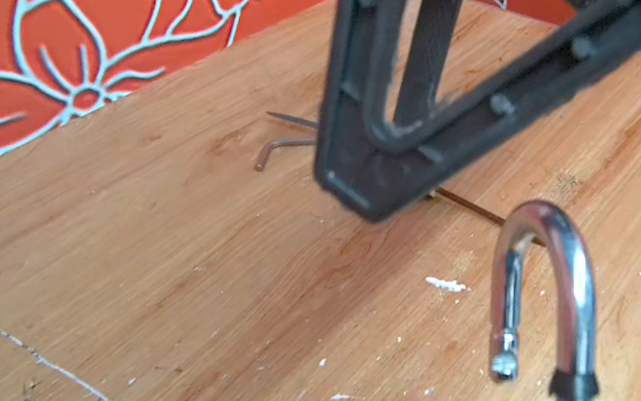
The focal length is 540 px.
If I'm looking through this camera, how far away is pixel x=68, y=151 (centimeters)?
57.2 centimeters
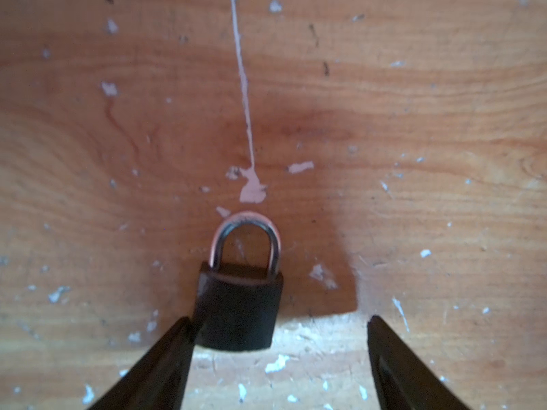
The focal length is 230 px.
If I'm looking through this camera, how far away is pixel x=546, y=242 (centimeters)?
10.9 centimeters
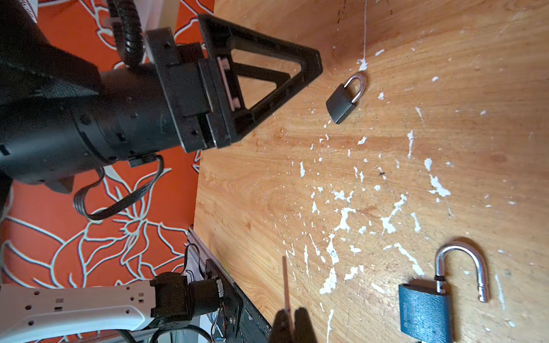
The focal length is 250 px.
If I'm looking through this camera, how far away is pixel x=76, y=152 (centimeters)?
16.3 centimeters
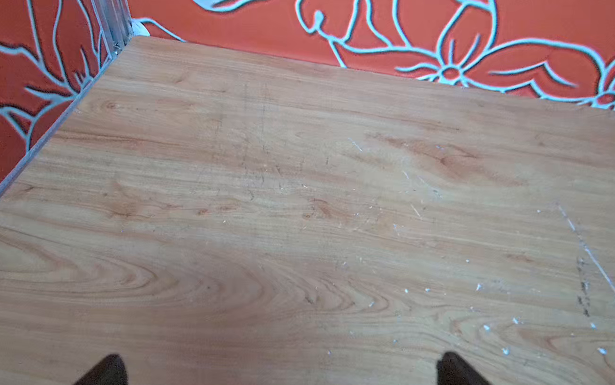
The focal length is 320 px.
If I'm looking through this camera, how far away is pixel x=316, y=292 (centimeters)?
26.0 centimeters
